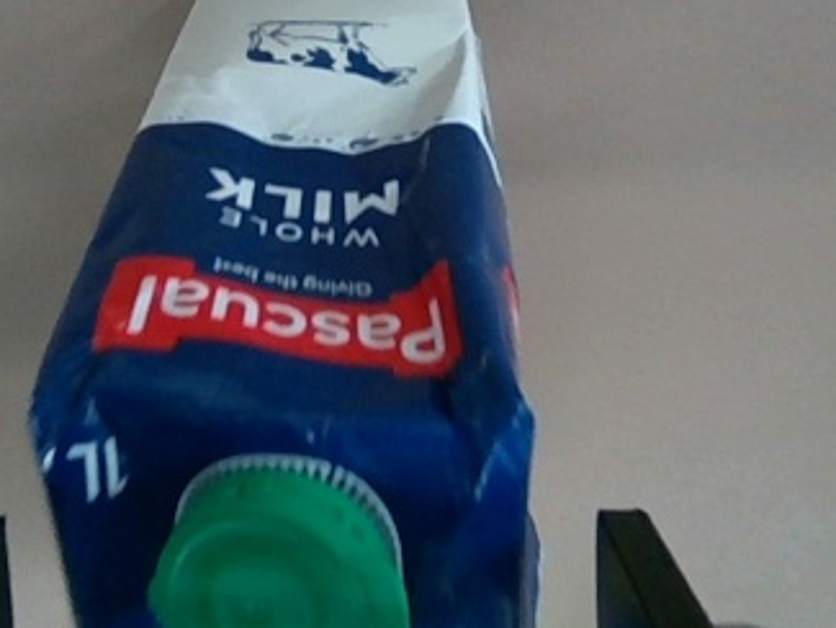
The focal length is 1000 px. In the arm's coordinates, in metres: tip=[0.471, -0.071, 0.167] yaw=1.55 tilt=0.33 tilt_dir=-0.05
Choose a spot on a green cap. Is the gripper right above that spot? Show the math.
Green cap: pixel (279, 600)
Where the gripper would land: (303, 528)
Offset right in the picture ≈ 0.000 m
Offset up in the picture ≈ 0.018 m (measured parallel to the ground, though from here the point appears below the landing spot)
Picture right, in the arm's axes = (cos(yaw), sin(yaw)) = (cos(1.55), sin(1.55)) = (0.021, 1.000)
Picture up, in the arm's axes = (-sin(yaw), cos(yaw)) = (-1.000, 0.021)
Move = offset right × picture right + offset up × picture up = 0.000 × (0.021, 1.000) + 0.018 × (-1.000, 0.021) = (-0.018, 0.000) m
Target = tip + move = (0.471, -0.071) + (-0.018, 0.000) = (0.453, -0.071) m
Length of the move = √((-0.018)² + 0.000²) = 0.018 m
Lined up (within 0.02 m)? 0.018 < 0.02, so yes
